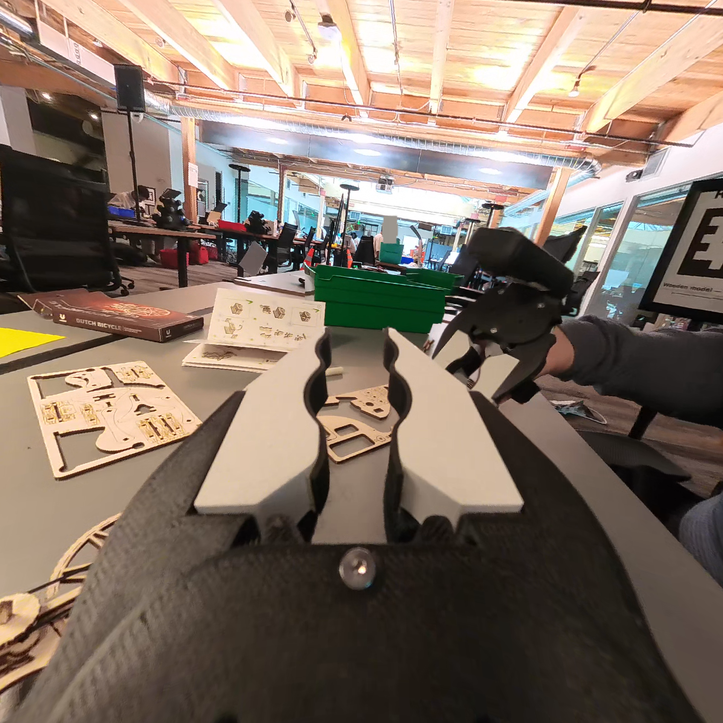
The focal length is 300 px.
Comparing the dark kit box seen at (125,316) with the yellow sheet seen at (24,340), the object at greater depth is the dark kit box.
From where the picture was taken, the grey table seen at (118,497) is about 182 millimeters away.
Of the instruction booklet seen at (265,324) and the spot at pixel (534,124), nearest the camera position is the instruction booklet seen at (265,324).
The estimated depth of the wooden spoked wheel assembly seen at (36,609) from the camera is 104 millimeters.
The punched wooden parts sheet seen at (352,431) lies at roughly 286 millimeters from the camera.
